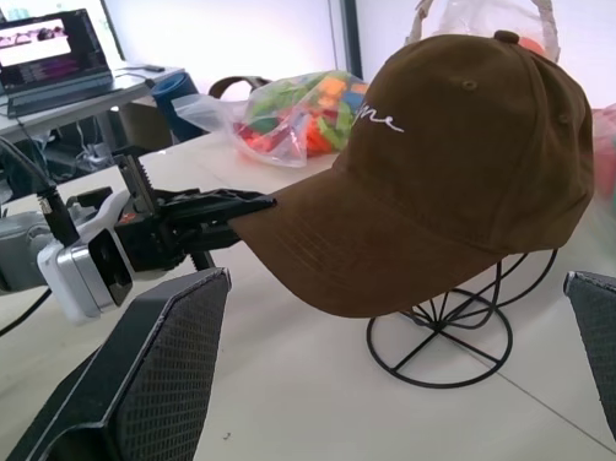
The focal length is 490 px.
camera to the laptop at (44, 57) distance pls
It's 160.1 centimetres away.
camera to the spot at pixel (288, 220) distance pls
It's 30.6 centimetres away.
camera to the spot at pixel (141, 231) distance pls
It's 31.6 centimetres away.
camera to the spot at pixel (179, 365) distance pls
It's 7.6 centimetres away.
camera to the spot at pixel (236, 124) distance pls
It's 76.5 centimetres away.
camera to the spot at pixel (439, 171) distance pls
It's 28.8 centimetres away.
